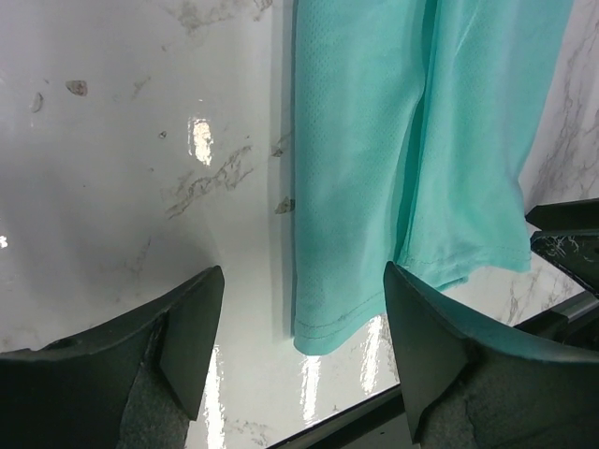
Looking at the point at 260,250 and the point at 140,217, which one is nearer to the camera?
the point at 140,217

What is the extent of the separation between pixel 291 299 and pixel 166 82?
0.109 metres

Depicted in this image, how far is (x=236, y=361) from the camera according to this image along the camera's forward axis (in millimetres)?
172

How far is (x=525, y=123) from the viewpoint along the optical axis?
0.743 feet

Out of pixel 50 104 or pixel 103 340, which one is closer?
pixel 103 340

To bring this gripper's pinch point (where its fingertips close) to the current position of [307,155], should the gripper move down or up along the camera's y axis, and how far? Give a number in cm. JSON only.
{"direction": "up", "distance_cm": 4.7}

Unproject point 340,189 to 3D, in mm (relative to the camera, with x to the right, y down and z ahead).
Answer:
(15, -16, 160)

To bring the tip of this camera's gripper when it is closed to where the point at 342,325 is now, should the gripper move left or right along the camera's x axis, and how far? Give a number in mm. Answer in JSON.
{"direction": "right", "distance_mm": 20}

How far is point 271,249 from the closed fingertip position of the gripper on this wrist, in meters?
0.021

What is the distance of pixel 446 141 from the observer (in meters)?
0.185

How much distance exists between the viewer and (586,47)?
0.259 m

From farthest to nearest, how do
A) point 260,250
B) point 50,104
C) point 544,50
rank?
point 544,50
point 260,250
point 50,104

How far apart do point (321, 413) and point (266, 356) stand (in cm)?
6.9

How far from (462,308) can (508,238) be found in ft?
0.537

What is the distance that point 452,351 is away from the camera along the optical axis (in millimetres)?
78

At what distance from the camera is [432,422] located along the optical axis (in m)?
0.091

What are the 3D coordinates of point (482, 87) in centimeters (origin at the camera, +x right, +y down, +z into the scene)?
(9.0, -7.0, 18.4)

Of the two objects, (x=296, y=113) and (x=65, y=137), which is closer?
(x=65, y=137)

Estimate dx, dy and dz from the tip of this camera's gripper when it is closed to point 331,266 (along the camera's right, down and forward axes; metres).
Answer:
(0.014, 0.000, 0.019)

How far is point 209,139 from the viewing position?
5.27 inches

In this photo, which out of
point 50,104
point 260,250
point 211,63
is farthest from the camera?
point 260,250

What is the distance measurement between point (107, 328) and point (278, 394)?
5.25 inches

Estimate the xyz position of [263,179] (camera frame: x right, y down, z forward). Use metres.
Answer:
(-0.017, -0.019, 0.151)

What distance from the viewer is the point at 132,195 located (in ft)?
0.412

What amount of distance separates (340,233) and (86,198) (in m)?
0.100

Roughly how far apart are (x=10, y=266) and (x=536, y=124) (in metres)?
0.280

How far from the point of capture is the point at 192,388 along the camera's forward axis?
0.355 feet
